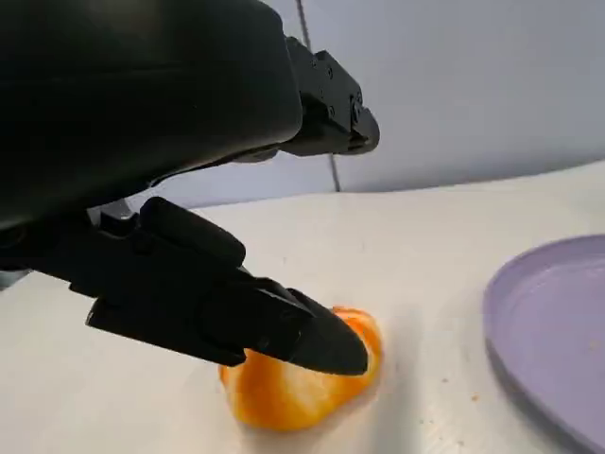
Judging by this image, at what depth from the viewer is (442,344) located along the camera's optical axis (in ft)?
0.846

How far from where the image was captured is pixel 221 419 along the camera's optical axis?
9.42 inches

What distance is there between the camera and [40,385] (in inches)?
12.21

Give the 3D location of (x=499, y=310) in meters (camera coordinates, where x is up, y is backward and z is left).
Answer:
(-0.058, -0.258, -0.134)

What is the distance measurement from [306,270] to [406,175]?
235mm

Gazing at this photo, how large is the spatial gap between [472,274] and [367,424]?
172 mm

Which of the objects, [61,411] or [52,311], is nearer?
[61,411]

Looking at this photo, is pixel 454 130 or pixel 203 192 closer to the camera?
pixel 454 130

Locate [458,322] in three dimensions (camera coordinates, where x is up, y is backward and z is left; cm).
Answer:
(-7.0, -27.5, -11.2)

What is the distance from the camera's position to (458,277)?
12.78 inches

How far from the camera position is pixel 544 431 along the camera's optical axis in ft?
0.620

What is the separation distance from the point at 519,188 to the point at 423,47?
213 mm

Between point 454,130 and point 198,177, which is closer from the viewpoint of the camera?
point 454,130

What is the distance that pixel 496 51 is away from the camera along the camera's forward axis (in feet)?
1.401

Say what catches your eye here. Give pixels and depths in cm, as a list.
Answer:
- lavender plate [557,327]: 24.3 cm

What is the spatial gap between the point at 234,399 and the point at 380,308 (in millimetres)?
141

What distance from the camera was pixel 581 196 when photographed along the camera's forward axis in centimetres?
41.3

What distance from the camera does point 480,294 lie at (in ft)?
0.974
